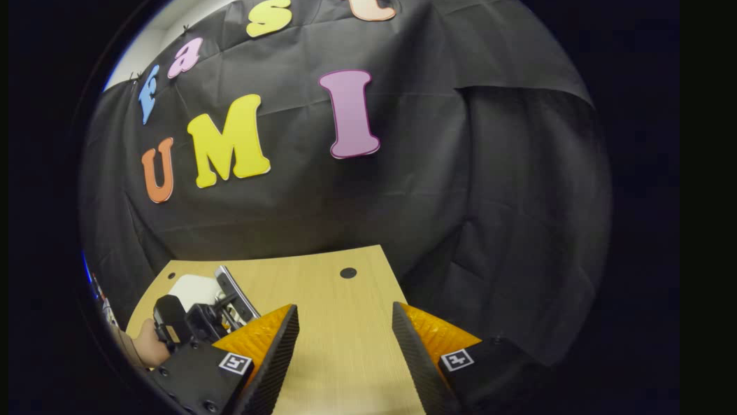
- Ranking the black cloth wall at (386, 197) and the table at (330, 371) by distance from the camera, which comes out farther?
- Probably the black cloth wall.
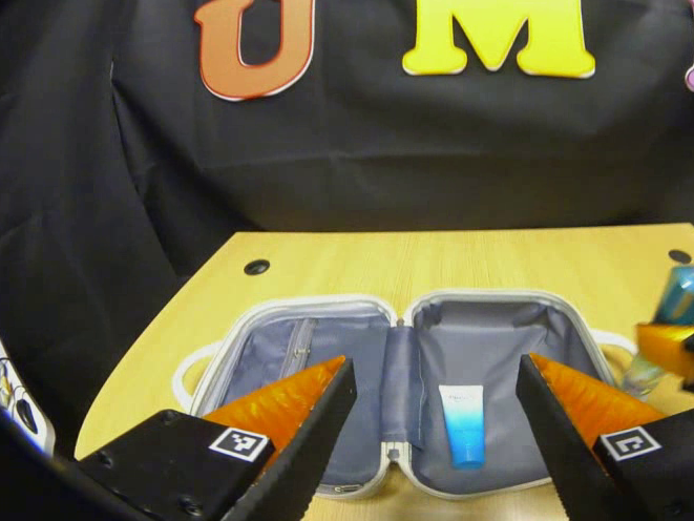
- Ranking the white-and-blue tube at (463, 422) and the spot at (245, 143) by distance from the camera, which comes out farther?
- Probably the spot at (245, 143).
